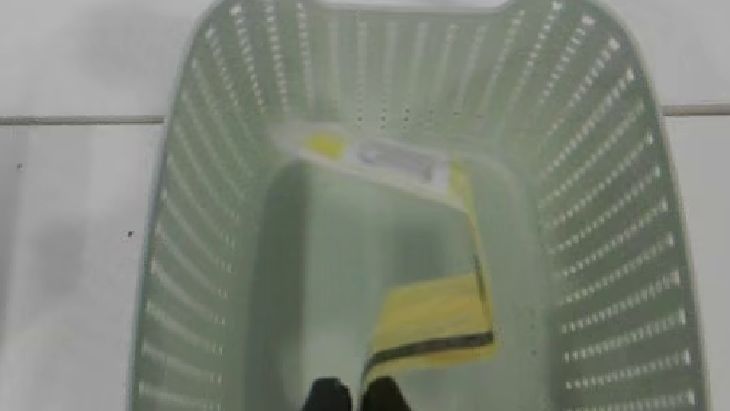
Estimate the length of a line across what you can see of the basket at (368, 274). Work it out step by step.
Physical size ≈ 15.8 cm
Edges: (145, 259), (693, 297)
Apparent size = √((693 − 145)² + (297 − 259)²) = 549 px
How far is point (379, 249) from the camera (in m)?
0.295
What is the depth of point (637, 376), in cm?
22.6
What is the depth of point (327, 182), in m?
0.303
